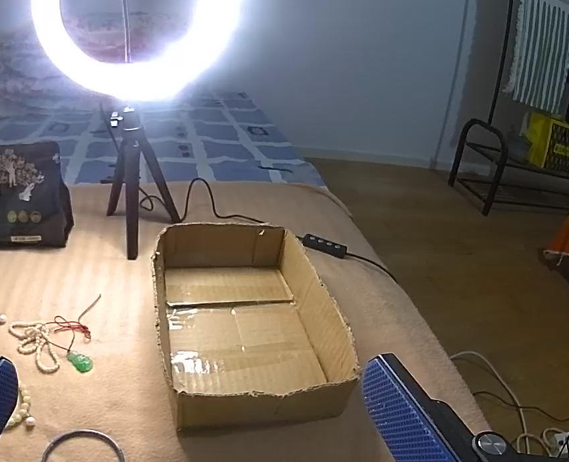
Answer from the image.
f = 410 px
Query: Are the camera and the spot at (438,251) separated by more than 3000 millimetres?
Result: no
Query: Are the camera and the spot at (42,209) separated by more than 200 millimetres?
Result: yes
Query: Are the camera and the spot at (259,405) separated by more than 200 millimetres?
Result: yes
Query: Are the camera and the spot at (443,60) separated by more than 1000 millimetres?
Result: yes
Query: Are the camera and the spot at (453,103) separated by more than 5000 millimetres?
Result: no
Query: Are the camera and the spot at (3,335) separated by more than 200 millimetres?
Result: yes
